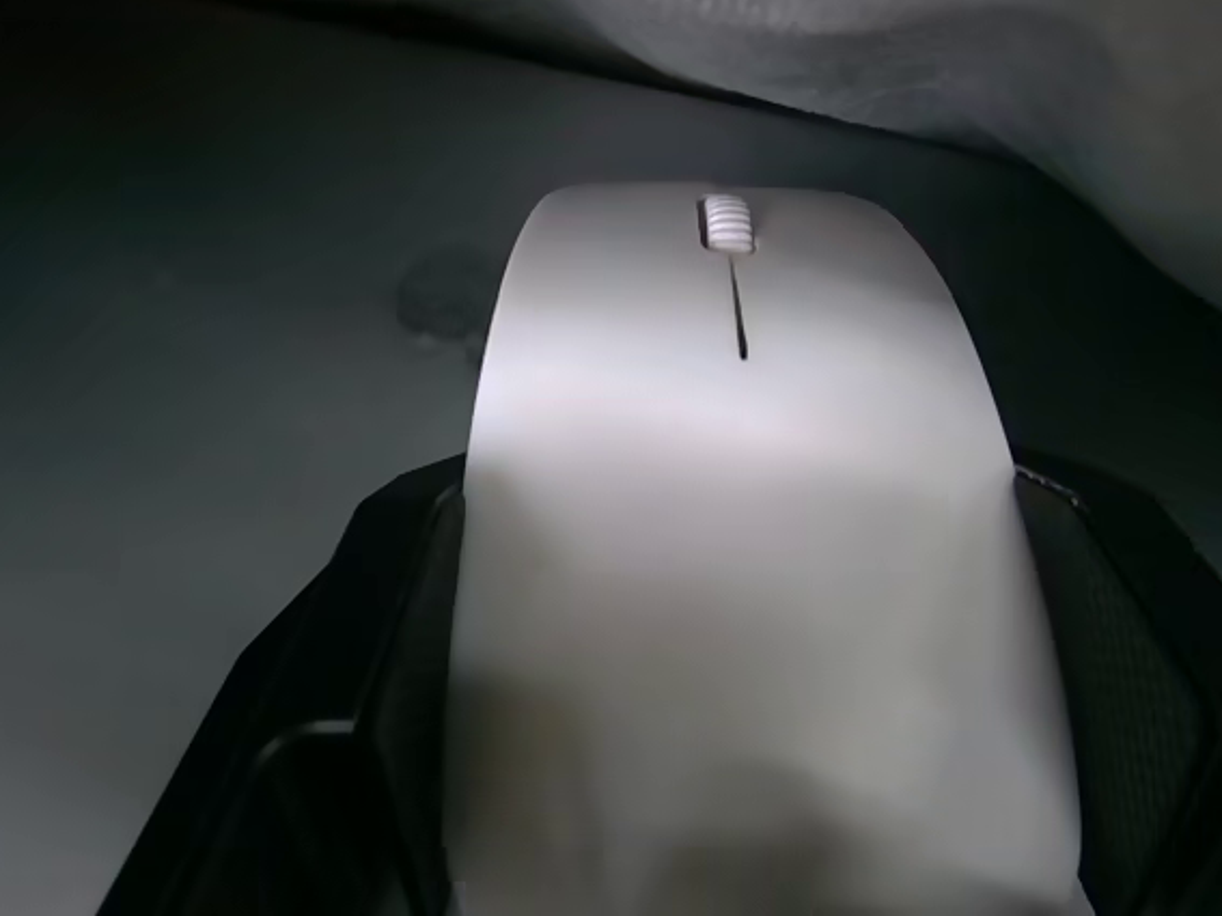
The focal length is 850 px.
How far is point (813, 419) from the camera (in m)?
0.084
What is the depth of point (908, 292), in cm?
9.8
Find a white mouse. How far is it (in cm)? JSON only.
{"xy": [755, 684], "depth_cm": 7.2}
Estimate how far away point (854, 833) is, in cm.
6.9
